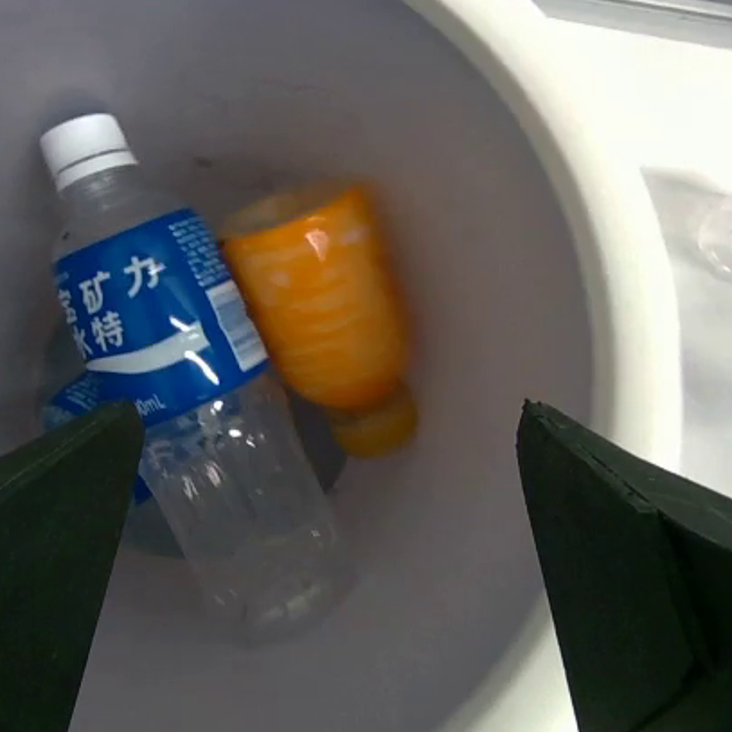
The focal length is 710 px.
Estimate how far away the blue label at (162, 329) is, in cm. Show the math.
Real span ≈ 6.6 cm
Endpoints: (118, 234), (198, 405)
Span in the image = √((198 − 118)² + (405 − 234)²) = 189 px
Distance from the camera = focal length × real span / span in the image = 710 × 6.6 / 189 = 24.8 cm
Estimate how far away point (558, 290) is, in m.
0.198
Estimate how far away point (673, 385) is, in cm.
17.6
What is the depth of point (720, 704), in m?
0.068
